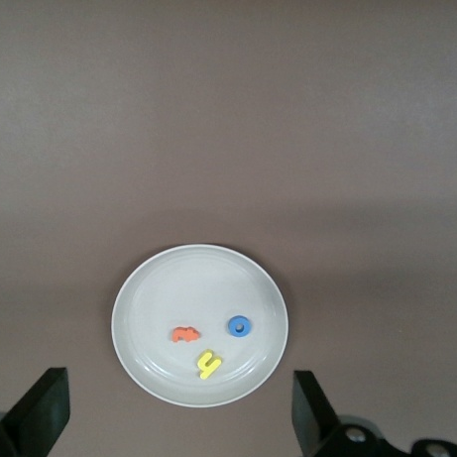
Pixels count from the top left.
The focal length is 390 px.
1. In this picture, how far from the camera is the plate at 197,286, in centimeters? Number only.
44.1
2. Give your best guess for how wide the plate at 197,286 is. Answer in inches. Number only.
7.8
